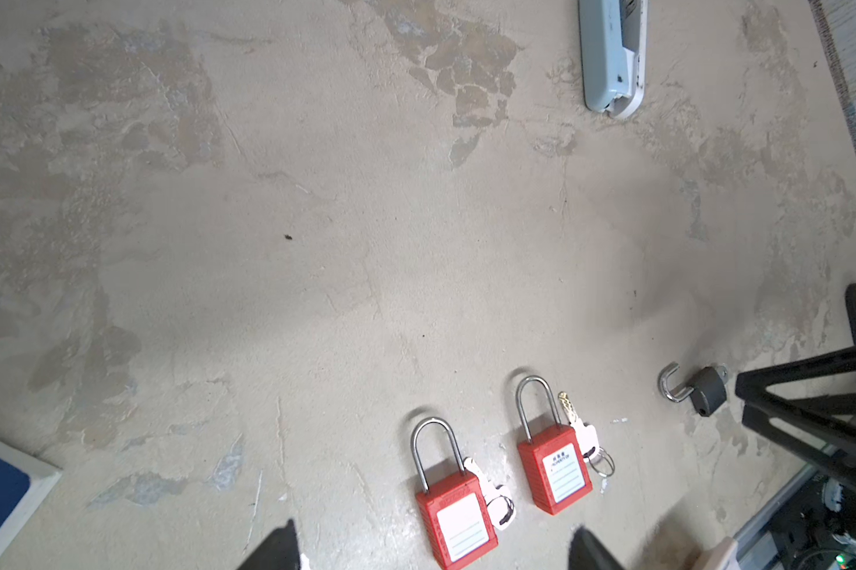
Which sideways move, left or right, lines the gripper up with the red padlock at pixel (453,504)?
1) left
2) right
2
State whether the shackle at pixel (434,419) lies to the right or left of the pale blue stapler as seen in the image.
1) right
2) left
2
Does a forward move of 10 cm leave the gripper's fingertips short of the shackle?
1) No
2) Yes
2
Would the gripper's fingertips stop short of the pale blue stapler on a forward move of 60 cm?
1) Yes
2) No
2
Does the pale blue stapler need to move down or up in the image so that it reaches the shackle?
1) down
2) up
1
